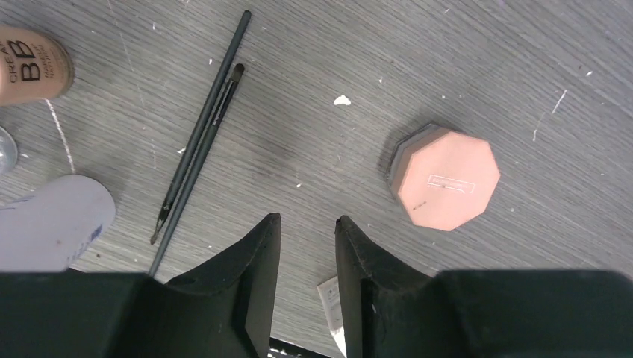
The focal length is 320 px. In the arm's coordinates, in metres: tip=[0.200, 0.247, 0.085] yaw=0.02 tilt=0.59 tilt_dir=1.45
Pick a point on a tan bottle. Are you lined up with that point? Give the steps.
Tan bottle: at (36, 63)
Spot straight below the gripper: (297, 177)
Offset right in the image ≈ -0.127 m
Offset up in the image ≈ 0.071 m
Image right, in the arm's axes = (cos(yaw), sin(yaw)) = (cos(0.02), sin(0.02)) = (1.000, 0.020)
Image up, in the arm's axes = (-sin(yaw), cos(yaw)) = (-0.020, 1.000)
Move = offset right × image right + offset up × image up = -0.127 × (1.000, 0.020) + 0.071 × (-0.020, 1.000) = (-0.128, 0.068) m
New position = tip + move = (0.200, 0.247) + (-0.128, 0.068) = (0.072, 0.315) m
Distance to move = √((-0.128)² + 0.068²) = 0.145 m
Lined up (within 0.02 m)? 0.145 ≥ 0.02, so no
